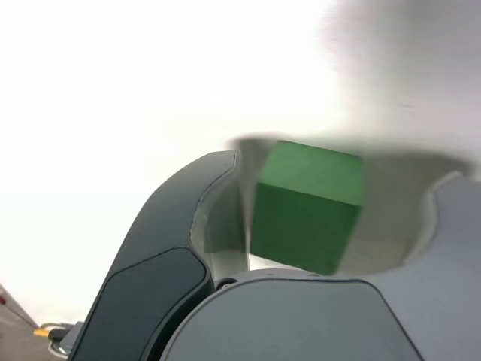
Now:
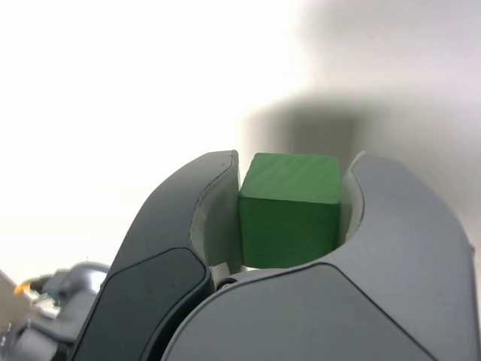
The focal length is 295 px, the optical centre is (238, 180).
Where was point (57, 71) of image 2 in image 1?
[93, 134]
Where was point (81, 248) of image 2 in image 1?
hidden
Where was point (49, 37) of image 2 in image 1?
[87, 98]
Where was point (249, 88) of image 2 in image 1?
hidden
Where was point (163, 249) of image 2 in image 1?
on the gripper
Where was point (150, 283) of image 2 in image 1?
on the gripper
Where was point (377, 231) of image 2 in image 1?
moved
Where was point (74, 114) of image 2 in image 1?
[108, 180]
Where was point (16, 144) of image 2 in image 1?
[46, 199]
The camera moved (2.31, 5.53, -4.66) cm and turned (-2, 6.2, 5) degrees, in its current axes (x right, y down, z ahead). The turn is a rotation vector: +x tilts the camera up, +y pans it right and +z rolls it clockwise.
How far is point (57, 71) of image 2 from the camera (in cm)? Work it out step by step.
In image 1: (93, 134)
Lens distortion: small
With the camera's turn undone = (93, 134) rotated by (2, -6.2, -5) degrees = (46, 135)
Shift in y = 135 - 71 = 64 px
Pixels from centre = 135 - 180 = -45 px
Depth = (focal length × move down - pixels from centre × move ahead) / shift = (295 × 5.53 - (-45) × (-4.66)) / 64 = (1631.35 - 209.7) / 64 = 1421.65 / 64 = 22.2 cm
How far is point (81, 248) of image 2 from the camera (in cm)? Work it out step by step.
In image 1: hidden, so can't triangulate
Estimated depth ≈ 34.0 cm
